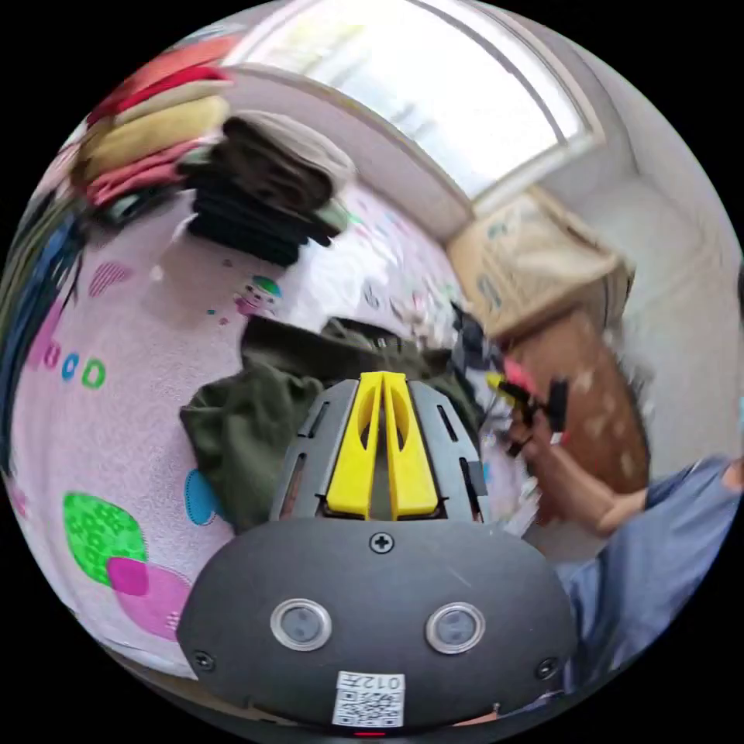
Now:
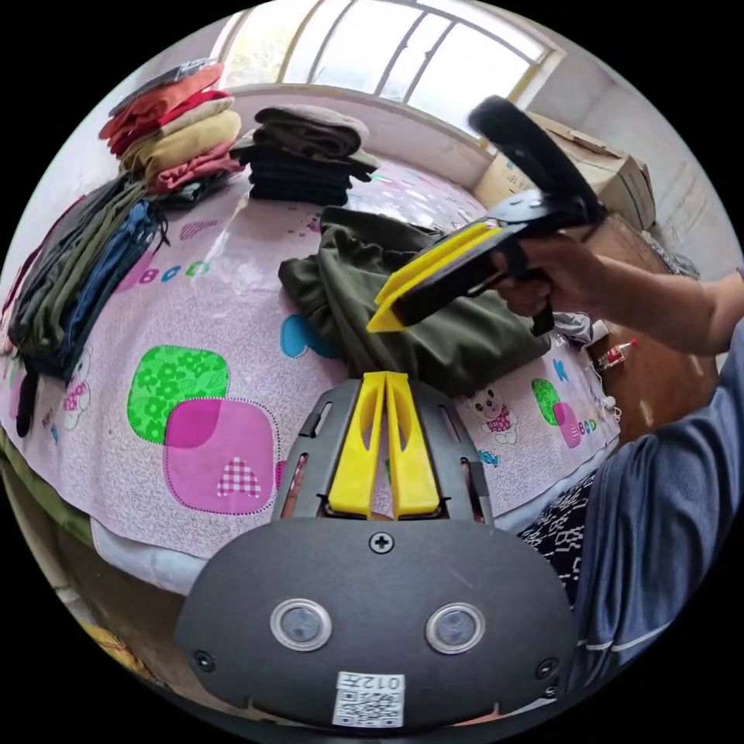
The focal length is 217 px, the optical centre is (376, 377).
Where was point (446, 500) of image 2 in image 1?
on the gripper
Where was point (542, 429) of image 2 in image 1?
hidden
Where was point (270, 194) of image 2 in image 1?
[208, 233]
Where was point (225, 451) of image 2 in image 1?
[163, 605]
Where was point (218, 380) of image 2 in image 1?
[136, 543]
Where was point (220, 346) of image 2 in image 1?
[127, 502]
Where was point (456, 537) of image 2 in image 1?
on the gripper
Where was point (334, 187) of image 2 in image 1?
[286, 244]
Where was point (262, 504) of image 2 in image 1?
hidden
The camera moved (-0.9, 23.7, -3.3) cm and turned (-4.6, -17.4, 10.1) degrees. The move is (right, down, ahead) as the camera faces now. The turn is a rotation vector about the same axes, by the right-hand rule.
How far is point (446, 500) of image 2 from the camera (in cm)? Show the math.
Same point in image 1: it moves with the camera, so can't triangulate
Depth ≈ 6.3 cm
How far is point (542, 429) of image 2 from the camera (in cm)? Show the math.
Same point in image 1: hidden, so can't triangulate
Depth ≈ 40.1 cm
